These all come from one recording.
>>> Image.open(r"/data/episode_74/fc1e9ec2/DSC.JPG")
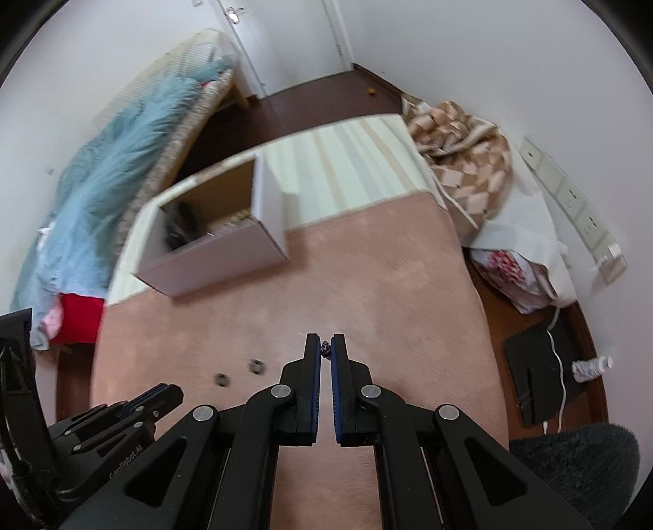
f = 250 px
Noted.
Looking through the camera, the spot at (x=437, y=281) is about 8 inches away.
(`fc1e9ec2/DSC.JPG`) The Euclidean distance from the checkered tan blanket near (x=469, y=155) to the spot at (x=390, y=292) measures 24 inches.
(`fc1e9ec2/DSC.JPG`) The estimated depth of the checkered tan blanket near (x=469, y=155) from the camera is 23 inches.
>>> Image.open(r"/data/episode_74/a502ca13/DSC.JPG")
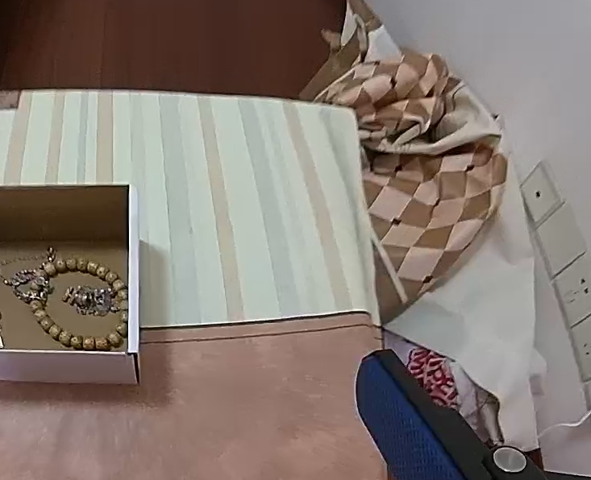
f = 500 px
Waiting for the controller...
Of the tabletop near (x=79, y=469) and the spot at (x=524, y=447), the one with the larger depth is the spot at (x=524, y=447).
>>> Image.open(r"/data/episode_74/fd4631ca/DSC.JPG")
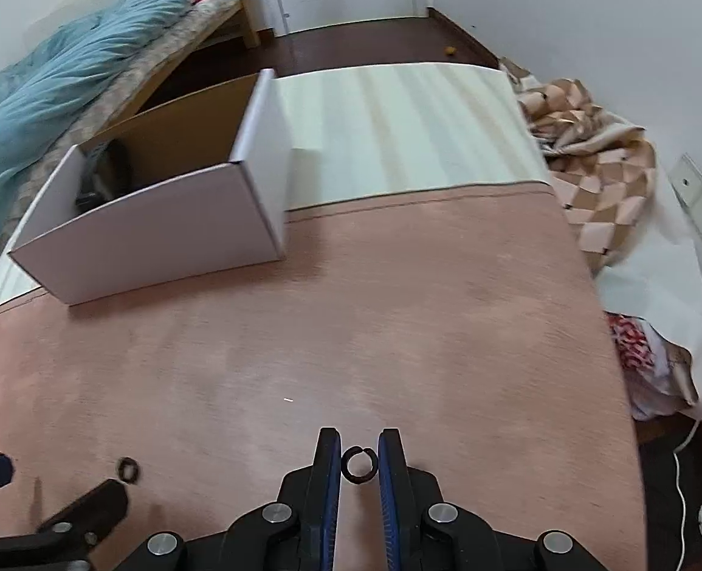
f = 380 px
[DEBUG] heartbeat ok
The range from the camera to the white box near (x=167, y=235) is 7 inches.
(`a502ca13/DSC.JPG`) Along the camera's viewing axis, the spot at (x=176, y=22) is 49 inches out.
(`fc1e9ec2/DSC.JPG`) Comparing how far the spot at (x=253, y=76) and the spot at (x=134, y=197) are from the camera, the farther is the spot at (x=253, y=76).
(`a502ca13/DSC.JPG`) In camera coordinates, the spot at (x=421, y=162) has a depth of 33 inches.
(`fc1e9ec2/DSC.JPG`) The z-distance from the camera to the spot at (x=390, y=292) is 9 inches.
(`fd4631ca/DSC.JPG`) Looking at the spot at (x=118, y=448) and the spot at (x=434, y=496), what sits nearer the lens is the spot at (x=434, y=496).
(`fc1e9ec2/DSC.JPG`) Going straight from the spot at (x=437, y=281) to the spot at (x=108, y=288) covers 25 inches.
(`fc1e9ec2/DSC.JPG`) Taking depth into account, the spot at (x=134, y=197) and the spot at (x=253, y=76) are 79 inches apart.
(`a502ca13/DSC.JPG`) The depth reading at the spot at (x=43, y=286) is 13 inches.
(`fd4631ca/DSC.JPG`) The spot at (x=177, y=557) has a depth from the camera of 2 inches.
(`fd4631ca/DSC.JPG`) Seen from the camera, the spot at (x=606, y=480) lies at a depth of 5 inches.
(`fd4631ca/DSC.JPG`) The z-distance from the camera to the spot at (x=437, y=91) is 13 inches.
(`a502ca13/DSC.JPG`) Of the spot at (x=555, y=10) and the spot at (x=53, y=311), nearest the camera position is the spot at (x=53, y=311).
